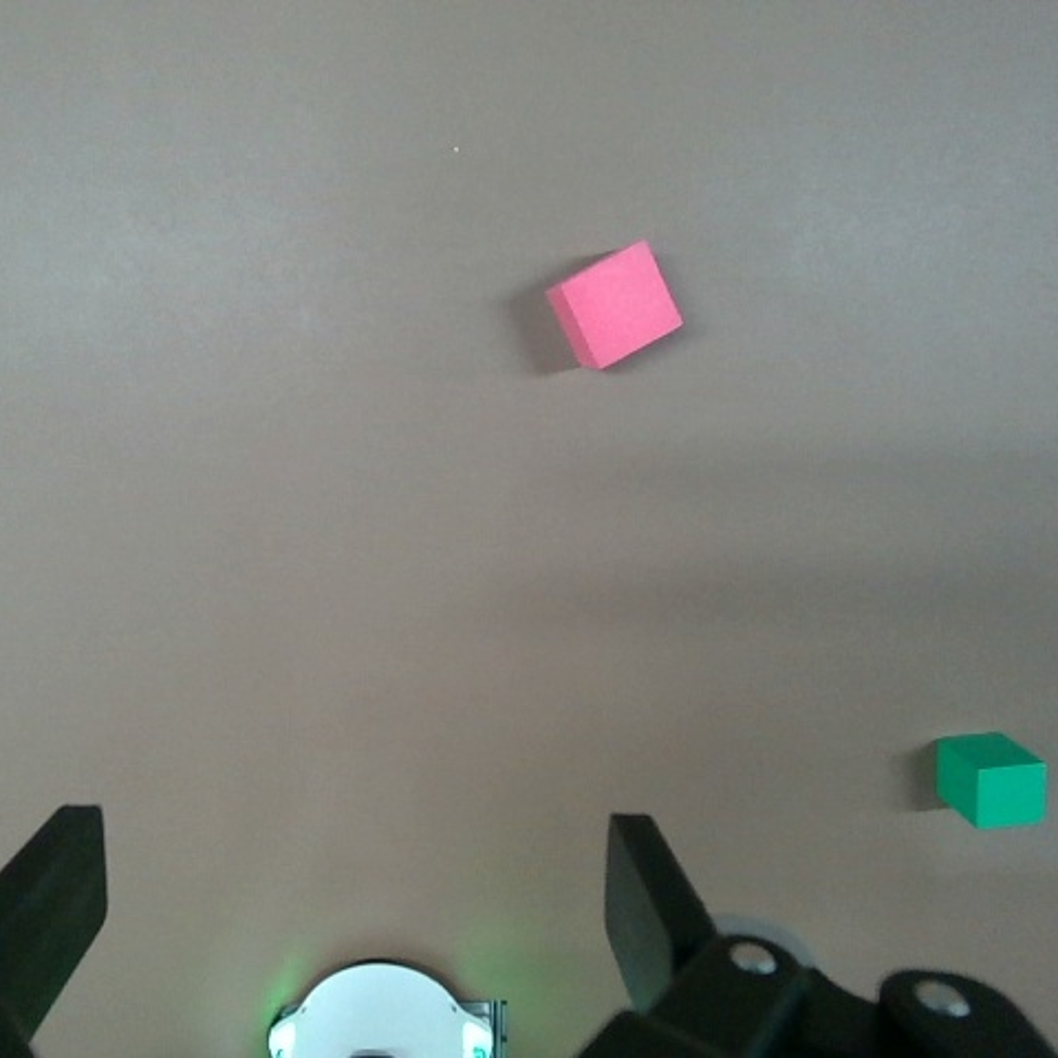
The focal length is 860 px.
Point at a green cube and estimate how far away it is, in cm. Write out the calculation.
Location: (988, 776)
Edges: (991, 732), (991, 827)
Size in the image = 827 − 732 = 95 px
Actual size ≈ 7.1 cm
Depth = focal length × actual size / size in the image = 860 × 7.1 / 95 = 64.3 cm
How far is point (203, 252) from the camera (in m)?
0.59
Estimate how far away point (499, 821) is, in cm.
68.4
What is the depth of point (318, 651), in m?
0.65
